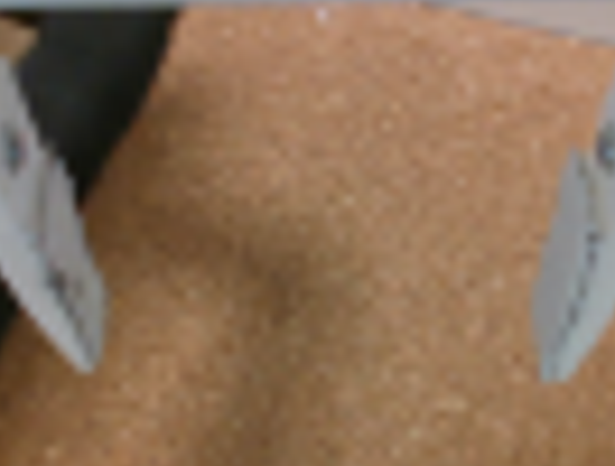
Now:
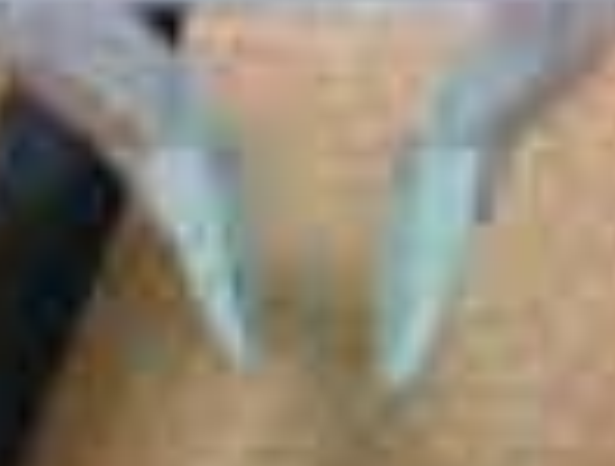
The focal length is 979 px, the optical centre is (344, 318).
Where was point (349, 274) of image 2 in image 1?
[289, 231]
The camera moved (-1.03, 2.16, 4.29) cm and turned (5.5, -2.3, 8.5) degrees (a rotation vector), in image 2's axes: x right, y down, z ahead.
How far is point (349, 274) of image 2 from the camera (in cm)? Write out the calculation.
Same point in image 1: (289, 231)
Lens distortion: small
Without the rotation = (289, 231) rotated by (-5.5, 2.3, -8.5) degrees = (323, 331)
Shift in y = 331 - 274 = 57 px
Pixels from centre = 331 - 318 = 13 px
Depth = (focal length * move down - pixels from centre * move ahead) / shift = (979 * 2.16 - 13 * 4.29) / 57 = (2114.64 - 55.77) / 57 = 2058.87 / 57 = 36.1 cm
